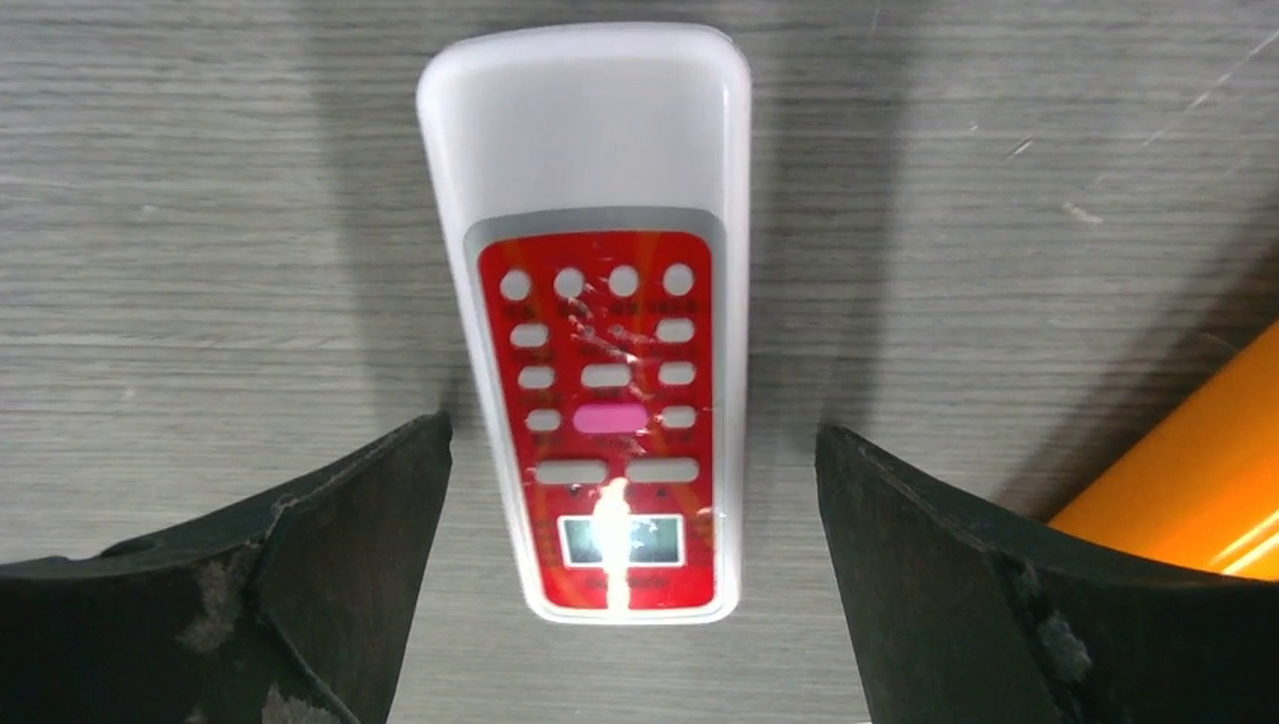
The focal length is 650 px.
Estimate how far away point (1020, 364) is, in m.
0.139
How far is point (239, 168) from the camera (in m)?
0.126
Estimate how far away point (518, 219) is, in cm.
11.2
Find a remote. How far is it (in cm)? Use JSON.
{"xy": [584, 116], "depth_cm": 10.4}
